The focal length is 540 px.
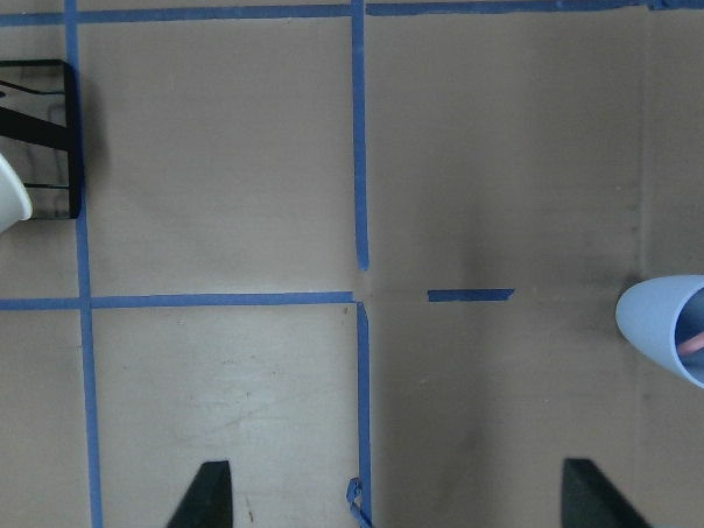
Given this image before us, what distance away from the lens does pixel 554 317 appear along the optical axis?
45.9 cm

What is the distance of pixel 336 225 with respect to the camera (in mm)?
460

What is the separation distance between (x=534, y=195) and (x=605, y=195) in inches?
2.35

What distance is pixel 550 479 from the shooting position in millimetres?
468

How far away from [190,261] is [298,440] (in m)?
0.182

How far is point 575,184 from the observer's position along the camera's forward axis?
0.451m

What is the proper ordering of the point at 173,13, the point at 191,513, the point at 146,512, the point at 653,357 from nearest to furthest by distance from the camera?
the point at 191,513
the point at 653,357
the point at 173,13
the point at 146,512

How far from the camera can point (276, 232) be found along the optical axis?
461 mm

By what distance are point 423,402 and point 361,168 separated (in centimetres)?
20.9

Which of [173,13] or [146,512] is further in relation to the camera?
[146,512]

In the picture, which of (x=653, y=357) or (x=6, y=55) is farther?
(x=6, y=55)

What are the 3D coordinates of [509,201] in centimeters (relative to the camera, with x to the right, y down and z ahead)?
(13.3, -5.3, 45.4)

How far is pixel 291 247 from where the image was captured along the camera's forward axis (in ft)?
1.515

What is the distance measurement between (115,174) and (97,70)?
0.087 metres

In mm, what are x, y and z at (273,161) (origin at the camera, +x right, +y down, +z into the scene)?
(-66, -87, 457)

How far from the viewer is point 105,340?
47.1 centimetres

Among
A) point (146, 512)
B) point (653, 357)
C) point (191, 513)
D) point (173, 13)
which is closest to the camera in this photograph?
point (191, 513)

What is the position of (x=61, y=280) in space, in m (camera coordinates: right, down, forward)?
(-0.251, 0.014, 0.469)

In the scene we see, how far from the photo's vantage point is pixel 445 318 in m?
0.462

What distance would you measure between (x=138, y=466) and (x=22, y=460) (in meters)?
0.104

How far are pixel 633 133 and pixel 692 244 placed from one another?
10.7cm

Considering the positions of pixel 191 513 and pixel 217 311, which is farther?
pixel 217 311

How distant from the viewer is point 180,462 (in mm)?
477
